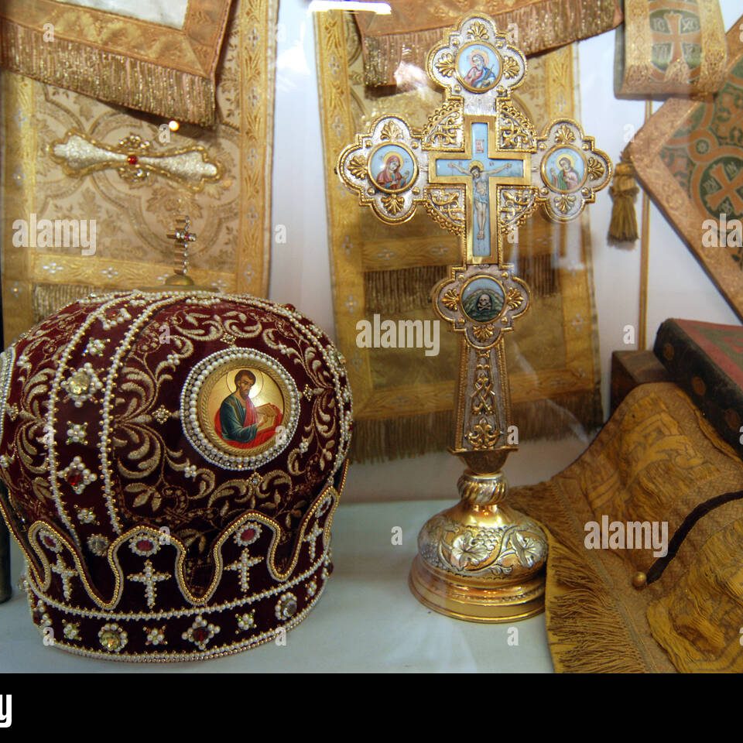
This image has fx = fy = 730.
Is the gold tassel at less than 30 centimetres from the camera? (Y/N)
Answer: N
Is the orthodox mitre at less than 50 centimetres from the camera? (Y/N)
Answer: Y
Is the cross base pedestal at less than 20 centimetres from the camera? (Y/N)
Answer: N
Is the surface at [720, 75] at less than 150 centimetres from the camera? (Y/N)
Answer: Y
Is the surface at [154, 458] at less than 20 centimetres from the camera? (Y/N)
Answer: N
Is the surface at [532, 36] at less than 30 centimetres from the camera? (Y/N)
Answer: N
